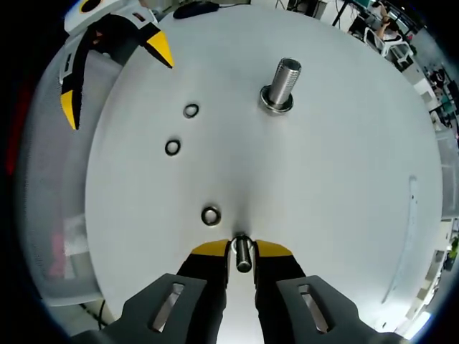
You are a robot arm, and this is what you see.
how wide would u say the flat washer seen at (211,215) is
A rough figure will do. Roughly 0.02 meters
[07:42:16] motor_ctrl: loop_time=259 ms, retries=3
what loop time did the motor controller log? 259 ms
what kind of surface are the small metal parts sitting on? they're on a plain, smooth white tabletop with a rounded edge.
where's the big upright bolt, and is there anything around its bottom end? it's standing on the table at the upper right of the small rings, with a wider round metal part at its base.
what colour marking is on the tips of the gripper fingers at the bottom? yellow tips on black fingers
